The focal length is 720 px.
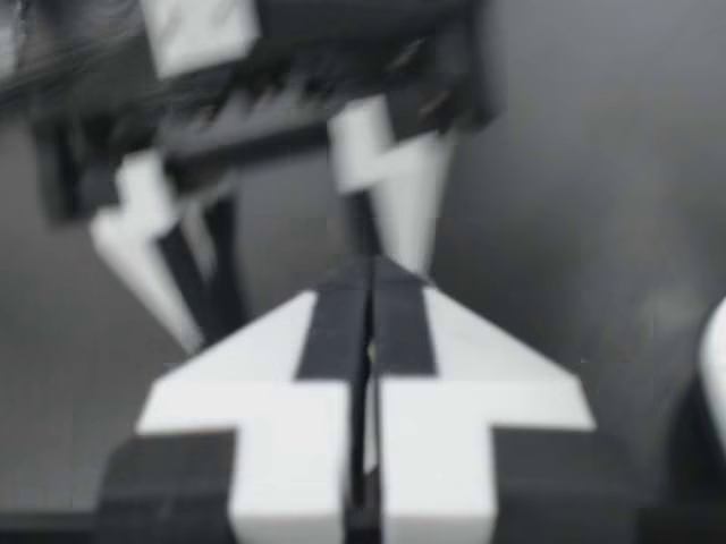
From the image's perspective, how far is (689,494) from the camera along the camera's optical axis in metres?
0.28

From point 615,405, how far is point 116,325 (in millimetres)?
269

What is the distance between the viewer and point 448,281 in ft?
1.20

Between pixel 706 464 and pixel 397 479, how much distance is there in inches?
10.31

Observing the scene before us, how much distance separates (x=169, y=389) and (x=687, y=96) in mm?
393

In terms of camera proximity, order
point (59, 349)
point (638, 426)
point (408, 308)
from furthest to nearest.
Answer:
point (59, 349) > point (638, 426) > point (408, 308)

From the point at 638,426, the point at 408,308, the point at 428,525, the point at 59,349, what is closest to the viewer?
the point at 428,525

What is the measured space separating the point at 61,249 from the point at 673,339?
0.36 meters

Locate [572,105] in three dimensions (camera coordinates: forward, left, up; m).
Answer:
(0.413, -0.122, 0.101)

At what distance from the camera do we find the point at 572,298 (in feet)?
1.12

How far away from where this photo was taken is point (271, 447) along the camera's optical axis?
0.210ft

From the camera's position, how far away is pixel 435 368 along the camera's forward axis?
76mm

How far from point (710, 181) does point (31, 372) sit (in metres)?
0.38

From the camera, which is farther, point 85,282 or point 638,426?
point 85,282

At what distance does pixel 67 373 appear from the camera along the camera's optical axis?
39.7cm

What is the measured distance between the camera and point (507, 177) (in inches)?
15.58

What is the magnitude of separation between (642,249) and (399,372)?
11.86 inches

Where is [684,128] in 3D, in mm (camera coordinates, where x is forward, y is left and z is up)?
(381, -172, 82)

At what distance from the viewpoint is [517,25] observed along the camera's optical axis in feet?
1.54

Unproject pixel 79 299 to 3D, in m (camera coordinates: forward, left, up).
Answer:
(0.428, 0.166, -0.010)

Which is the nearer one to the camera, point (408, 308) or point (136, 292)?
point (408, 308)

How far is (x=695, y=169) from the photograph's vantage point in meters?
0.36
